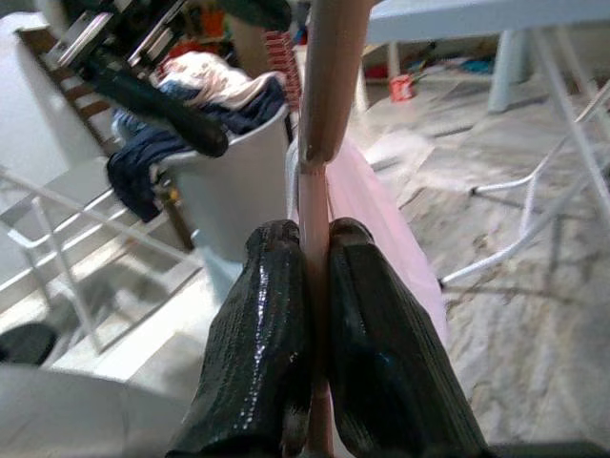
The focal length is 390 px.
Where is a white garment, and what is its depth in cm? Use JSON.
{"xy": [225, 85], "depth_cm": 82.8}
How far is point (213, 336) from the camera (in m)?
0.065
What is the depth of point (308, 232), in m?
0.080
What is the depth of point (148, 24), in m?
0.219
